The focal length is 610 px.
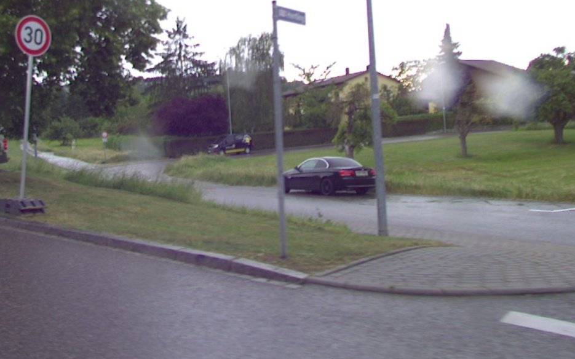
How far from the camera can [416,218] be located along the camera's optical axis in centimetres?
1440

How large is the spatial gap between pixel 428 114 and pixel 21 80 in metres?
73.7

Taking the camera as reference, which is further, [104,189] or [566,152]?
[566,152]

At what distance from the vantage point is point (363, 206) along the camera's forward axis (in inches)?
712

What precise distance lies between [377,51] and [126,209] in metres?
4.89

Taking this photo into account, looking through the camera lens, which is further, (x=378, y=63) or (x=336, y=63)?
(x=336, y=63)

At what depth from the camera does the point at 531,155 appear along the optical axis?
43508 mm

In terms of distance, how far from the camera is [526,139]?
5456 centimetres

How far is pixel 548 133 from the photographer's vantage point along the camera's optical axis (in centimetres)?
5906

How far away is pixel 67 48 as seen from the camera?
10448 millimetres

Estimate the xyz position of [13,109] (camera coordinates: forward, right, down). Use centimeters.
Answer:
(1104, -521, -126)

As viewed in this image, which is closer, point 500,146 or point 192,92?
point 500,146

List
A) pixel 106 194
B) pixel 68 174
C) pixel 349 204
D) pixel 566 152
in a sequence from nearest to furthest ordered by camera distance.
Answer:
pixel 106 194, pixel 68 174, pixel 349 204, pixel 566 152

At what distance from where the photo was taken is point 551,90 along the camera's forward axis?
148ft

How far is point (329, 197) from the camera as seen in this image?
2232 cm

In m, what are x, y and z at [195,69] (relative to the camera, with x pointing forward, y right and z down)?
(62.87, -9.61, -11.12)

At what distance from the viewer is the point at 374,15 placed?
10.3 m

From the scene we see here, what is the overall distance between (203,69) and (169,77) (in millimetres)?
3907

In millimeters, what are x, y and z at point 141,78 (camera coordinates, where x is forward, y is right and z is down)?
(14083, -3467, -2309)

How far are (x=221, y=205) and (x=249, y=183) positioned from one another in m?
19.3

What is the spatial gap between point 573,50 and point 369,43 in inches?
1705

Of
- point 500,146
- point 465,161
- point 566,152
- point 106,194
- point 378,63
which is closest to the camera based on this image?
point 378,63

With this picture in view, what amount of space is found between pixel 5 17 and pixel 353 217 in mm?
9096
